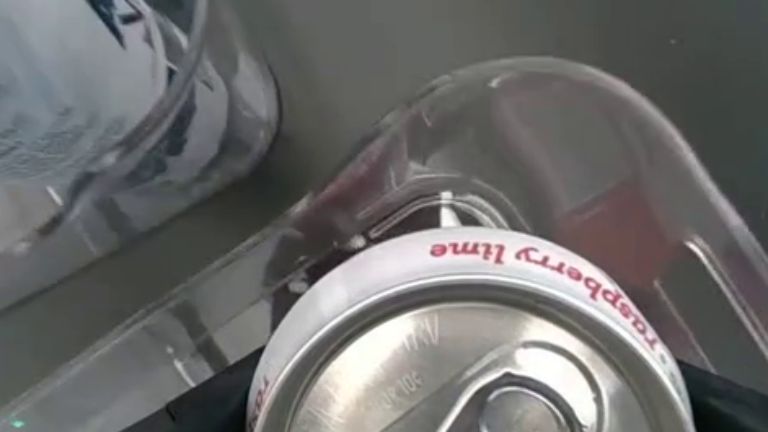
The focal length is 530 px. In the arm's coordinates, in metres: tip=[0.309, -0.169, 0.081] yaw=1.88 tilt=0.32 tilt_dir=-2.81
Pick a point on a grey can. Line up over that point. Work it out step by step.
Grey can: at (470, 424)
Going straight down, the gripper lands at: (448, 358)
Offset right in the picture ≈ -0.001 m
Offset up in the picture ≈ -0.002 m
Picture right, in the arm's axes = (cos(yaw), sin(yaw)) = (cos(1.88), sin(1.88)) = (-0.304, 0.953)
Picture up, in the arm's axes = (-sin(yaw), cos(yaw)) = (-0.953, -0.304)
Move = offset right × picture right + offset up × picture up = -0.001 × (-0.304, 0.953) + (-0.002) × (-0.953, -0.304) = (0.002, 0.000) m
Goal = tip + move = (0.309, -0.169) + (0.002, 0.000) = (0.311, -0.169) m
Distance to move = √(0.002² + 0.000²) = 0.002 m
Lined up before the move (within 0.02 m)? 0.002 < 0.02, so yes
